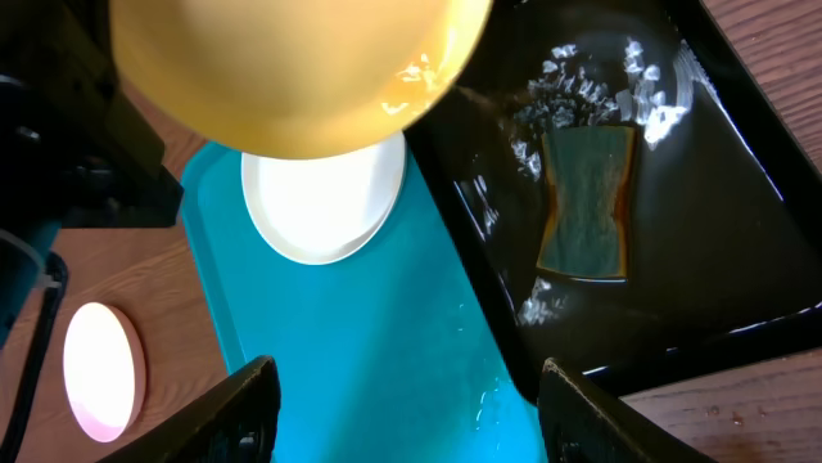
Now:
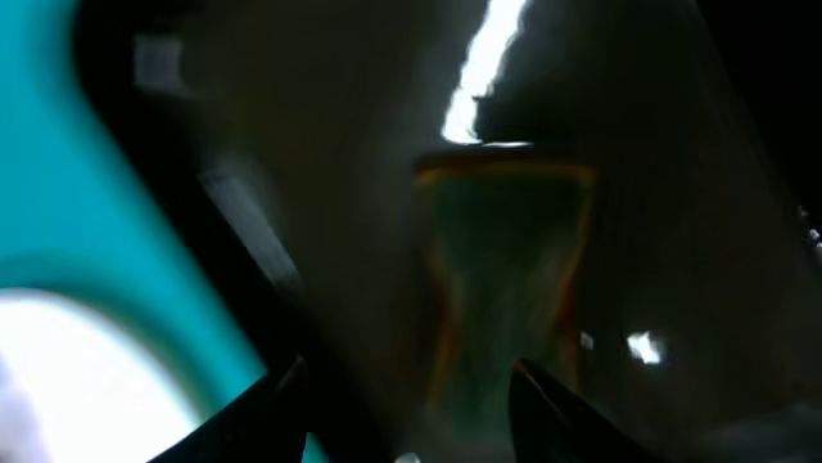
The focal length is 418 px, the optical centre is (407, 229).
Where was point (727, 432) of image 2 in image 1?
[729, 298]
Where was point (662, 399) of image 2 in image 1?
[684, 274]
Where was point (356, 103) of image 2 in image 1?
[516, 102]
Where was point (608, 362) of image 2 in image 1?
[649, 247]
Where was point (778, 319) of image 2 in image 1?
[755, 219]
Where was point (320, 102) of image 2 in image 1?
[498, 102]
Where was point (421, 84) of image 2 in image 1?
[552, 92]
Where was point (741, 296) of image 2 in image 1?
[731, 205]
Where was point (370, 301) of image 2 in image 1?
[508, 209]
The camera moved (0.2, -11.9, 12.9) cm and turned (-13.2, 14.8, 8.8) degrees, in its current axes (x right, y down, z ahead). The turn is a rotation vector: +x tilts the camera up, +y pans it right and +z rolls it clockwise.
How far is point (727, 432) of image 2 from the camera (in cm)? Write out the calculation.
Match in image 1: (729, 298)
Lens distortion: small
Corrected for the turn = (729, 298) rotated by (13.2, -14.8, -8.8) degrees = (582, 163)
Shift in y = 163 - 432 = -269 px
Pixels from centre = 163 - 229 = -66 px
Depth = (focal length × move down - pixels from centre × move ahead) / shift = (418 × (-11.9) - (-66) × 12.9) / (-269) = (-4974.2 - (-851.4)) / (-269) = -4122.8 / (-269) = 15.3 cm
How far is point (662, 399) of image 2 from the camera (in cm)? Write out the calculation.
Match in image 1: (684, 274)
Lens distortion: small
Corrected for the turn = (684, 274) rotated by (13.2, -14.8, -8.8) degrees = (547, 147)
Shift in y = 147 - 399 = -252 px
Pixels from centre = 147 - 229 = -82 px
Depth = (focal length × move down - pixels from centre × move ahead) / shift = (418 × (-11.9) - (-82) × 12.9) / (-252) = (-4974.2 - (-1057.8)) / (-252) = -3916.4 / (-252) = 15.5 cm
